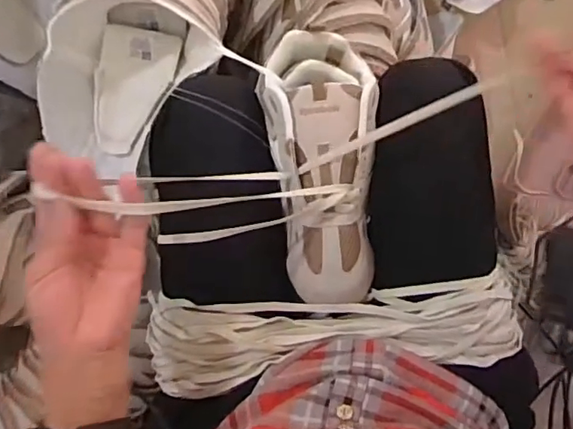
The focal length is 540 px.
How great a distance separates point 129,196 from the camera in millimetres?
383

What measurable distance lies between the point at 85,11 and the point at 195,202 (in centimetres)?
27.8

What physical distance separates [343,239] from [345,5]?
275 mm

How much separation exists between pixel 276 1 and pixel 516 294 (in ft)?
1.325

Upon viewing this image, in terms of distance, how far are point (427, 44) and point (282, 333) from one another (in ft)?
1.514

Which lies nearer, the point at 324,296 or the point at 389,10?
the point at 324,296

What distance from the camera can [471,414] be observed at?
42.6 centimetres

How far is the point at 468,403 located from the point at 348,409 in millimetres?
105

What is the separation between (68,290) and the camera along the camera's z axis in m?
0.369

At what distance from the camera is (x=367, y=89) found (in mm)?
474

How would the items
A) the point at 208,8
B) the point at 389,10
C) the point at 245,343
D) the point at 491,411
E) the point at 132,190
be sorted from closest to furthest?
the point at 132,190
the point at 491,411
the point at 245,343
the point at 208,8
the point at 389,10

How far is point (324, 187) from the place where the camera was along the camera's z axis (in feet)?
1.566

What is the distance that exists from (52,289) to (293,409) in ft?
0.625

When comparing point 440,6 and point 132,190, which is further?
point 440,6

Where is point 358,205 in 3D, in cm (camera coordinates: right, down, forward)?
(6.7, -0.9, 49.6)

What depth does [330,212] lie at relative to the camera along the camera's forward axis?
1.603ft

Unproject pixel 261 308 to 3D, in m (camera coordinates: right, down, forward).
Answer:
(-0.022, 0.086, 0.489)

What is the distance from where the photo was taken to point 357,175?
1.606 feet

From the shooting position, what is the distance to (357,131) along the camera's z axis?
1.573 feet

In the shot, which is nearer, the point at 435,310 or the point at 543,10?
the point at 435,310

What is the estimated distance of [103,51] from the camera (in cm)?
59.7

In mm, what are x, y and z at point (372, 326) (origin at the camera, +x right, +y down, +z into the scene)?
(79, 103, 485)

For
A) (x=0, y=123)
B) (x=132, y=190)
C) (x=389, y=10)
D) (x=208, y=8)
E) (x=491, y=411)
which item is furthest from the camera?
(x=0, y=123)
